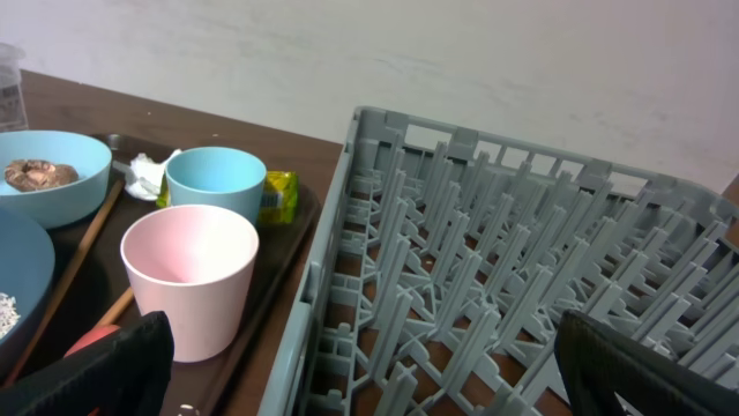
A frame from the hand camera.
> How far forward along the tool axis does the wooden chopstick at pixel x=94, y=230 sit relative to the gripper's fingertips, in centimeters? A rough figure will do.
21 cm
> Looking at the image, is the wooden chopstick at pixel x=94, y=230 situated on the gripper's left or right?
left
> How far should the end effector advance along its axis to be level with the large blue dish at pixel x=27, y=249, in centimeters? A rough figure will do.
15 cm
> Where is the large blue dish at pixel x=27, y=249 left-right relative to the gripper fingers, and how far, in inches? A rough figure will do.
9 in left
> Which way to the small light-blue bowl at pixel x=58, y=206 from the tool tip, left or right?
left
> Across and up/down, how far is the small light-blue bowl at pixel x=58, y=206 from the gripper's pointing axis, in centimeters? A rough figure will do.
26 cm left, then 6 cm down
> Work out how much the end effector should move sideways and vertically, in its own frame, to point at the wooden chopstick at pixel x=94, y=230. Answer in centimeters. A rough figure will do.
24 cm left, then 8 cm down
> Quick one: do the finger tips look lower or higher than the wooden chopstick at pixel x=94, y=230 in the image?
lower
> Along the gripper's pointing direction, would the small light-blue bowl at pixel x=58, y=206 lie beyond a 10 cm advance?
yes
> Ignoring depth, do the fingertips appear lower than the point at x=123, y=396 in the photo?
no
